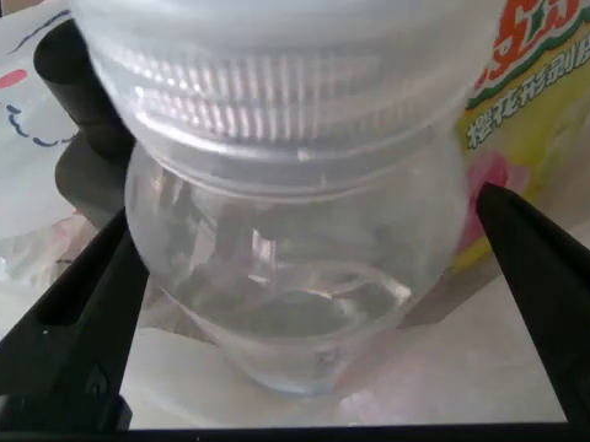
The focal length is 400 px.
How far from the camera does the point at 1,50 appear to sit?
16.5cm

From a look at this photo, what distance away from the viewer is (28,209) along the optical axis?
19.9 cm

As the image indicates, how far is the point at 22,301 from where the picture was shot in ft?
0.69

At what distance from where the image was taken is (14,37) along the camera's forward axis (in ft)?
0.54

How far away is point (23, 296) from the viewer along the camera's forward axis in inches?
8.30

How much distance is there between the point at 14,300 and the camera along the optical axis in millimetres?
208

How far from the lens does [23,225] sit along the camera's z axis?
20.3 centimetres

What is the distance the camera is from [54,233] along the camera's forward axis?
21.7 centimetres
